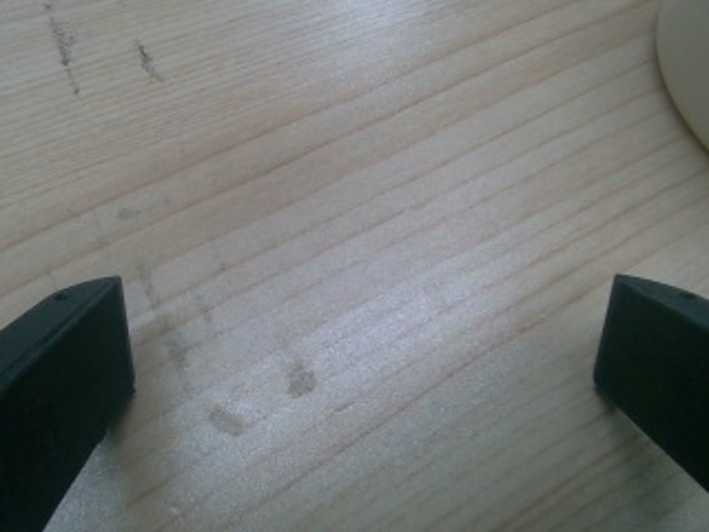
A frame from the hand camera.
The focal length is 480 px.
What is the range offset of the point at (608, 36) behind the point at (517, 495)? Round it. About 0.05 metres.
What is the range offset of the point at (577, 38) behind the point at (692, 260)? Round it. About 0.03 metres.
What is the range offset of the point at (559, 74) behind the point at (344, 295)? Round it. About 0.03 metres.
How far off is the point at (548, 74) from whoever took this picture? Round it. About 0.15 metres.
